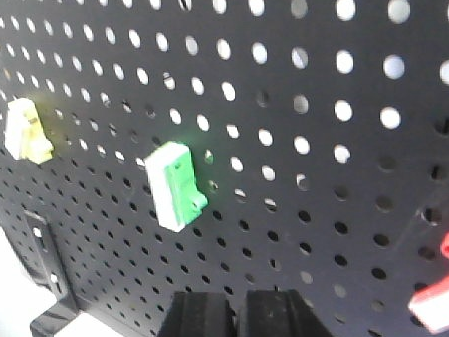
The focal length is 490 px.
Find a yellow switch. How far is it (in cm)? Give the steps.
Position in the image: (26, 140)
Endpoints: (9, 102), (36, 163)
Size in pixels = sqrt((36 - 9)^2 + (163 - 102)^2) = 67 px
Real size: about 3.9 cm
Distance = focal length * real size / size in pixels = 490 * 3.9 / 67 = 28.5 cm
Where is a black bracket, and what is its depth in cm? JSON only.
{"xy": [54, 319], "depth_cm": 42.0}
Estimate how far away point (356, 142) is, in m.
0.18
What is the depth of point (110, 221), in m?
0.32
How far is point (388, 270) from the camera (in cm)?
19.7
